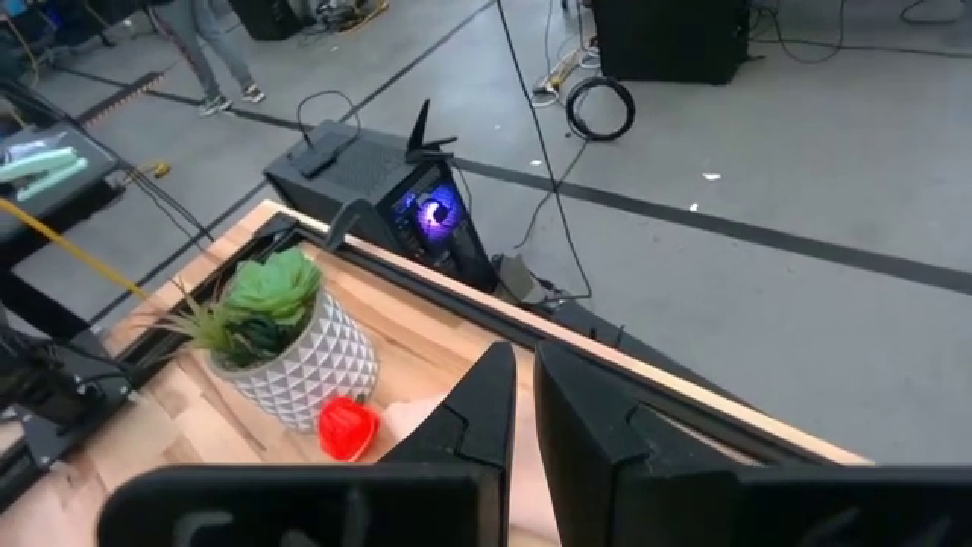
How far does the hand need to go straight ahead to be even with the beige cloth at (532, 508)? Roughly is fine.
The beige cloth at (532, 508): 21 cm.
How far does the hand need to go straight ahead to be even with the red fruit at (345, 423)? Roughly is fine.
The red fruit at (345, 423): 30 cm.
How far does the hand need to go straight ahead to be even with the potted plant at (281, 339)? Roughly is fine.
The potted plant at (281, 339): 31 cm.
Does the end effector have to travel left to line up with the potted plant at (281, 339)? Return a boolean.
True
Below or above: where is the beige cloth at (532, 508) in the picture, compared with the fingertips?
In the picture, the beige cloth at (532, 508) is below the fingertips.
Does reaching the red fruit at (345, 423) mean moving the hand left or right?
Should be left.
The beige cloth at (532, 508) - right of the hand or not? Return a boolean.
True
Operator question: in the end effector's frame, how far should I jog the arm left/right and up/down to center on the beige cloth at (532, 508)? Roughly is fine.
Aligning the claw with the beige cloth at (532, 508) in the tool frame takes 3 cm to the right and 26 cm down.
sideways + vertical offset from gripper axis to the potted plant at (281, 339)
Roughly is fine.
It's 19 cm to the left and 16 cm down.
